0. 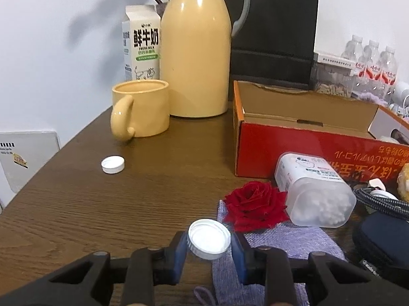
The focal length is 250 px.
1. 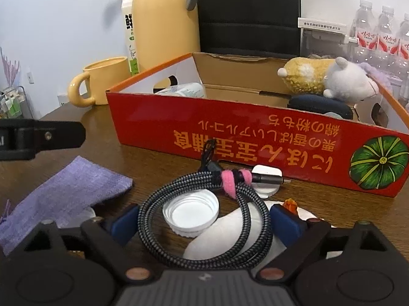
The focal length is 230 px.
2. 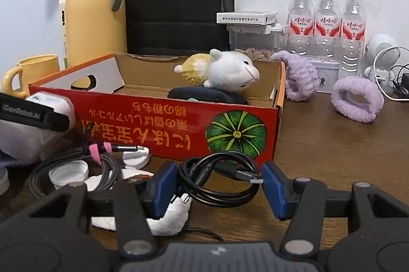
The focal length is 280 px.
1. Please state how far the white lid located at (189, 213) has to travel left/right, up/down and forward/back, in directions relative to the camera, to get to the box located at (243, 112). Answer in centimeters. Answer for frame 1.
right by 4.3; up by 7.7; forward by 2.4
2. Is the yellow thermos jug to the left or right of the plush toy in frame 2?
left
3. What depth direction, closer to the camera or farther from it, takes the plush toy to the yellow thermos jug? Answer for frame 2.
farther
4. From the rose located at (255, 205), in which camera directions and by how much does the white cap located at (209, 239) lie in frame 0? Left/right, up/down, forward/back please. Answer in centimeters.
left by 3.9; down by 1.3; back by 6.0
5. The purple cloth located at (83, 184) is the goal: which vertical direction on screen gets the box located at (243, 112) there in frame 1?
down
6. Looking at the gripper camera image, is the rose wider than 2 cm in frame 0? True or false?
True
